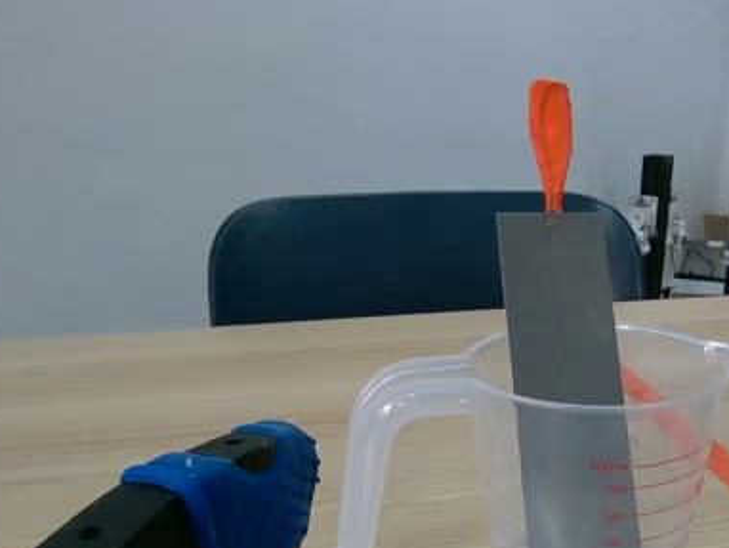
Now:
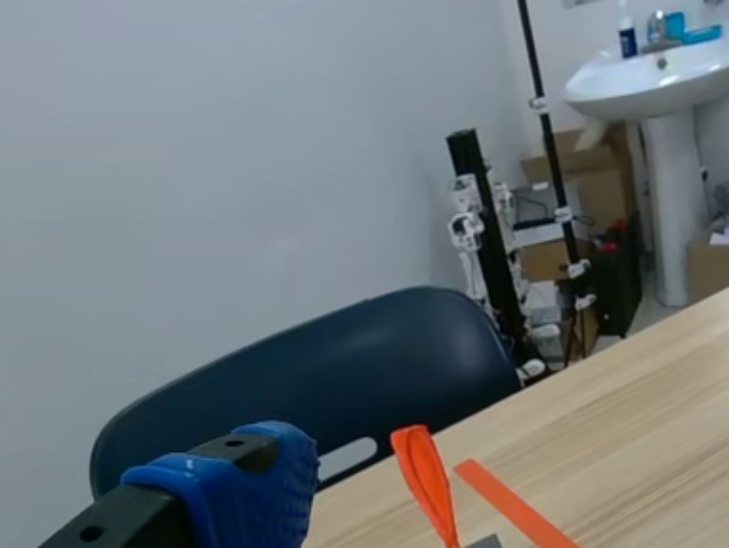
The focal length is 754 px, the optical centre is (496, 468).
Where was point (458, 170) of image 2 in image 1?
[644, 190]
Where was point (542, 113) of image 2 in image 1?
out of view
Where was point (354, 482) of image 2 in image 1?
[455, 315]
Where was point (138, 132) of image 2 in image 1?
[371, 29]
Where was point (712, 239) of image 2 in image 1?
out of view
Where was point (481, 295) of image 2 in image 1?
hidden
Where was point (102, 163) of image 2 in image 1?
[330, 41]
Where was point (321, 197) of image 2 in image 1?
[510, 160]
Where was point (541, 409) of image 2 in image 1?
[662, 314]
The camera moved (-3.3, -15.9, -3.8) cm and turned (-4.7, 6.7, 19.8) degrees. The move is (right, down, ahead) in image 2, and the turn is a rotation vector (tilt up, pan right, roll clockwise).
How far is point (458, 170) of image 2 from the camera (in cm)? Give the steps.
In image 1: (644, 190)
Lens distortion: small
With the camera's turn undone = (644, 190) rotated by (4.7, -6.7, -19.8) degrees = (444, 101)
Disparity in y = 101 - 170 = -69 px
Pixels from centre = 101 - 468 = -367 px
Depth = (focal length * move down - pixels from centre * move ahead) / disparity = (754 * (-15.9) - (-367) * (-3.8)) / (-69) = (-11988.6 - 1394.6) / (-69) = -13383.2 / (-69) = 194.0 cm
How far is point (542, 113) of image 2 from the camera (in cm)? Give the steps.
In image 1: out of view, so can't triangulate
Depth ~ 170.8 cm
